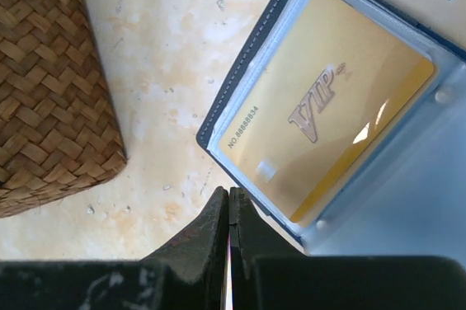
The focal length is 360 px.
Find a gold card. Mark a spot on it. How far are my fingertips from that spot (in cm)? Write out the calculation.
Where the fingertips would meet: at (231, 193), depth: about 14.9 cm
Gold card: at (344, 77), depth: about 13.8 cm
Forward = object depth - fingertip depth = 13.8 - 14.9 = -1.1 cm
Right of the fingertips: about 4.4 cm
Down from the fingertips: about -4.6 cm
Total distance = sqrt(forward^2 + right^2 + down^2) = sqrt((-1.1)^2 + 4.4^2 + (-4.6)^2) = 6.5 cm
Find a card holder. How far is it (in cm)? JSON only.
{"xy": [394, 152], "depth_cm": 13.2}
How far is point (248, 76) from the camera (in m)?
0.162
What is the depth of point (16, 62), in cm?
18.4
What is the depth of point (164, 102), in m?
0.208
